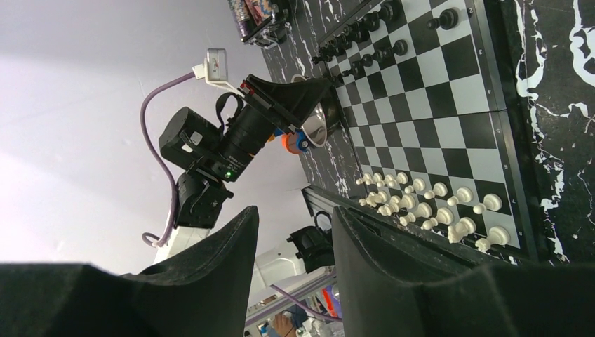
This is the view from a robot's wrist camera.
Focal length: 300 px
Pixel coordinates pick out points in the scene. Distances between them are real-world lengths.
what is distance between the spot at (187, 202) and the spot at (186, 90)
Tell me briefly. 48.6 cm or so.
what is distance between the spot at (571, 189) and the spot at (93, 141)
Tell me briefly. 90.5 cm or so.
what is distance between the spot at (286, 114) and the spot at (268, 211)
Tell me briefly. 56.4 cm or so.
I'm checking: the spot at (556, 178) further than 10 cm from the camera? yes
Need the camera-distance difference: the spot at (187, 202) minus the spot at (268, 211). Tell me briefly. -51.1 cm.
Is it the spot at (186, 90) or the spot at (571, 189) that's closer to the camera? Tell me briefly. The spot at (571, 189), it seems.
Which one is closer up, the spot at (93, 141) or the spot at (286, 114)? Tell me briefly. The spot at (286, 114) is in front.
